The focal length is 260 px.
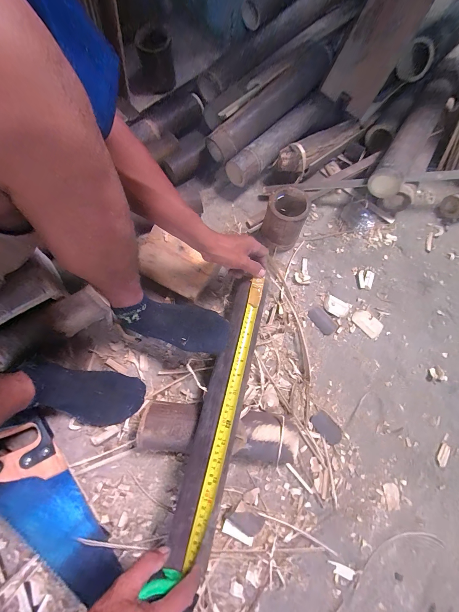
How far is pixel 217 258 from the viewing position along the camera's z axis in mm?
466

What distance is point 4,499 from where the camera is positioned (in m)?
0.42

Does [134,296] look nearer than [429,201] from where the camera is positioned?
Yes

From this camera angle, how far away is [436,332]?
0.59 metres

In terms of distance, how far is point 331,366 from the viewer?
0.55 m

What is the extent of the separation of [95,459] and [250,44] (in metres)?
1.06

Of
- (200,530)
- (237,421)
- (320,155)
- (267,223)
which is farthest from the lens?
(320,155)

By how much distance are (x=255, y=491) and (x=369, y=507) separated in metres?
0.21

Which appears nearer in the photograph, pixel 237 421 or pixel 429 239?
pixel 237 421

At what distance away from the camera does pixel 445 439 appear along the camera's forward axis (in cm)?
51.9

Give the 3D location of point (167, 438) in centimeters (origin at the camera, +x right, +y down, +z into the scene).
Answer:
(-10.8, 22.9, 45.0)

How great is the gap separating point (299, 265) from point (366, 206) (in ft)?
0.80

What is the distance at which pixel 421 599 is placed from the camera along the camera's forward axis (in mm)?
438

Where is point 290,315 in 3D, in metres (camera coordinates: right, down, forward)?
(0.136, 0.022, 0.574)

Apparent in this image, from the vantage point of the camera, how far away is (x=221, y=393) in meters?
0.43

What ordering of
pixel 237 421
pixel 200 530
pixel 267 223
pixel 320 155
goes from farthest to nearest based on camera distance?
pixel 320 155
pixel 267 223
pixel 237 421
pixel 200 530

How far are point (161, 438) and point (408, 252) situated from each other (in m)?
0.69

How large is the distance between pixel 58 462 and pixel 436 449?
28.17 inches

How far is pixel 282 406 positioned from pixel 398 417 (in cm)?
23.9

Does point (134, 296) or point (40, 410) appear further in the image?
point (40, 410)

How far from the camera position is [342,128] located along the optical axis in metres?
0.66

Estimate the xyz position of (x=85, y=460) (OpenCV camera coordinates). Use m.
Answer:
(-0.268, 0.288, 0.482)

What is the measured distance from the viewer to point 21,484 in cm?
43.9
